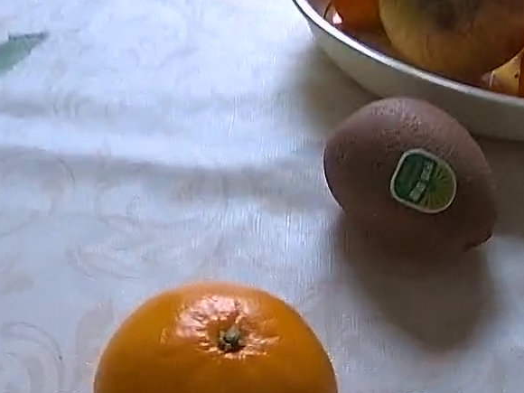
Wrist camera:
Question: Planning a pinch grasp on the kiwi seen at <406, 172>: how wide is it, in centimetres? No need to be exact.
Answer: roughly 6 centimetres

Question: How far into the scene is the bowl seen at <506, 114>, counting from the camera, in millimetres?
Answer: roughly 233 millimetres

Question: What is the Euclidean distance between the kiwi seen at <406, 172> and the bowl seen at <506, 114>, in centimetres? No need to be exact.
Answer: roughly 7 centimetres

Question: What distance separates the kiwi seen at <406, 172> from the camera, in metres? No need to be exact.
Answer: roughly 0.20 metres

